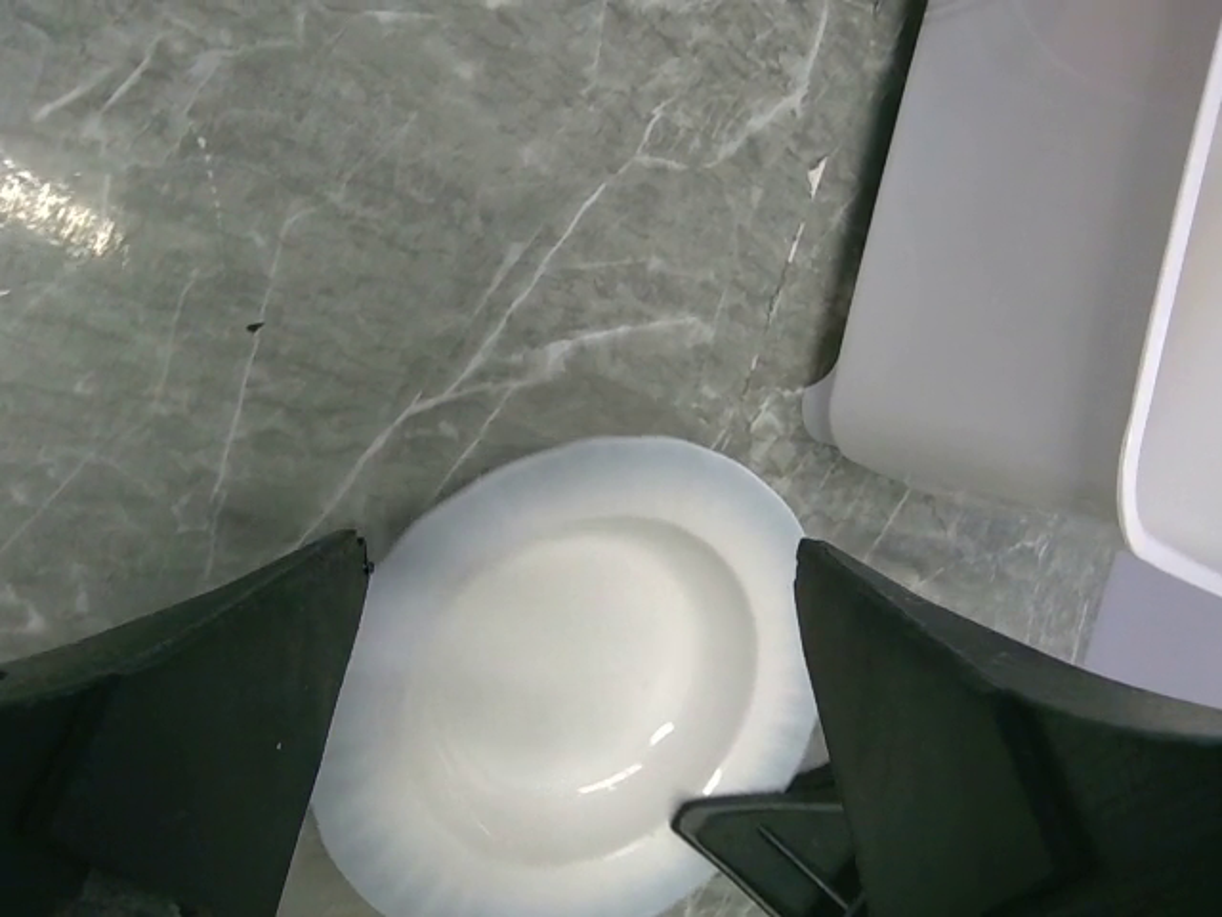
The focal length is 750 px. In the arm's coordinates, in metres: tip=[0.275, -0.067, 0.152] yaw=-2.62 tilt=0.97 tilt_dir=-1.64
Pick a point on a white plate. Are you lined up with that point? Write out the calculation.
White plate: at (579, 663)
Going straight down, the gripper lands at: (333, 471)
Error right in the picture ≈ 0.086 m
Error up in the picture ≈ -0.082 m
Picture right, in the arm's axes = (cos(yaw), sin(yaw)) = (cos(-2.62), sin(-2.62)) = (-0.867, -0.498)
Picture up, in the arm's axes = (-sin(yaw), cos(yaw)) = (0.498, -0.867)
Move = error right × picture right + error up × picture up = 0.086 × (-0.867, -0.498) + (-0.082) × (0.498, -0.867) = (-0.115, 0.028) m
Goal = tip + move = (0.275, -0.067) + (-0.115, 0.028) = (0.160, -0.039) m
Length of the move = √((-0.115)² + 0.028²) = 0.118 m
Lined up (within 0.02 m)? 0.118 ≥ 0.02, so no
